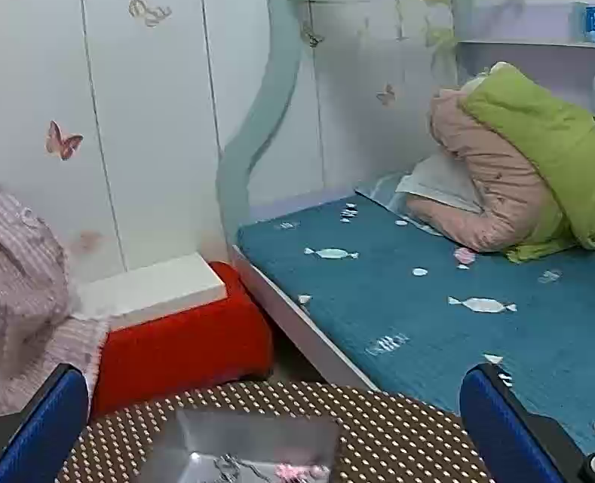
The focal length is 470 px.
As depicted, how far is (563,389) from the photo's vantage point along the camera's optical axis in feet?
2.51

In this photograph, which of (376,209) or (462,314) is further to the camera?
(376,209)

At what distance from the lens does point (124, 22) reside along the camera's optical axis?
4.249 feet

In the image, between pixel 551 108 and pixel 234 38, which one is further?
pixel 234 38

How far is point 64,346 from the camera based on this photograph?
3.856 feet

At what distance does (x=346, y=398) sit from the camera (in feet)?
1.53

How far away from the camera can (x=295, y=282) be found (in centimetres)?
130.1

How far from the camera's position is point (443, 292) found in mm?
1158

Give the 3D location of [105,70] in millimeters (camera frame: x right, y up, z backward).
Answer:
(-604, 546, -1322)

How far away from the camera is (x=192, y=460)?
0.39m

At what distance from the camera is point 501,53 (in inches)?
65.96

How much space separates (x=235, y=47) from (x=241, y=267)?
76.2cm

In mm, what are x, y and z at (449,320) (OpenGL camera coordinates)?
(359, -185, -1045)

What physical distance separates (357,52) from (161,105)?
0.77m

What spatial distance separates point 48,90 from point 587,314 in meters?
1.65

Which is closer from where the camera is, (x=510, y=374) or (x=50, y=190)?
(x=510, y=374)

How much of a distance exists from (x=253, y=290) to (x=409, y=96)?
102.1cm
